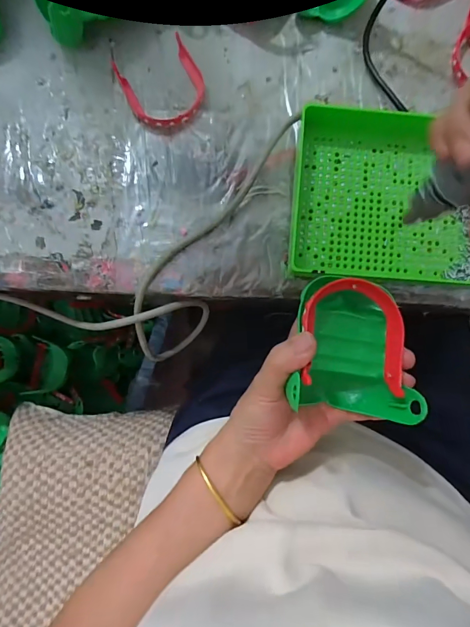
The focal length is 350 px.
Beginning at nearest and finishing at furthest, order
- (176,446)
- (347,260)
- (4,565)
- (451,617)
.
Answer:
(451,617) → (347,260) → (176,446) → (4,565)

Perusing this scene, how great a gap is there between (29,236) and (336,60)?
34.6 centimetres

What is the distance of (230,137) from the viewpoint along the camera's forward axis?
34.0 centimetres

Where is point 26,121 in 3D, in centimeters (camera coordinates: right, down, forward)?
(-19.8, -18.2, 33.3)

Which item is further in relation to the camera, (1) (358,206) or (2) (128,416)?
(2) (128,416)

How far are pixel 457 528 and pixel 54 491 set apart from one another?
44.6 centimetres

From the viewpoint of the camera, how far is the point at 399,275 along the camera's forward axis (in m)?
0.325

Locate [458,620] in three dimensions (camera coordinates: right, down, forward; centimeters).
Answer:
(11.2, 15.4, 17.6)

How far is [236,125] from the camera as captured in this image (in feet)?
1.120

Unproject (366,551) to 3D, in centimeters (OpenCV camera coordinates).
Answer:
(8.8, 15.9, 23.4)

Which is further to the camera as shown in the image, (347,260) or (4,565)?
(4,565)

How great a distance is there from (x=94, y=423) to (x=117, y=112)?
1.310 feet

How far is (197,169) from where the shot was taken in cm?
33.2

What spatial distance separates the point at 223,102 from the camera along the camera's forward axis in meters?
0.342

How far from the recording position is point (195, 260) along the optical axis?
32.9 centimetres

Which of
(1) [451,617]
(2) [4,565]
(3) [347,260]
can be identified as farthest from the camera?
(2) [4,565]

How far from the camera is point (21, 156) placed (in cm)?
32.8

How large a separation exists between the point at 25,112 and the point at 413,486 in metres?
0.495

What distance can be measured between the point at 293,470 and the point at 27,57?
45.6cm

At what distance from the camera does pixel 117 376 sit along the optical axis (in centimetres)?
63.2

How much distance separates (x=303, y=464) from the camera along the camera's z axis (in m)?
0.303

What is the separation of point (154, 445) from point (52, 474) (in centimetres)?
13.2

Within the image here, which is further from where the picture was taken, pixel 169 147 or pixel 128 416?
pixel 128 416
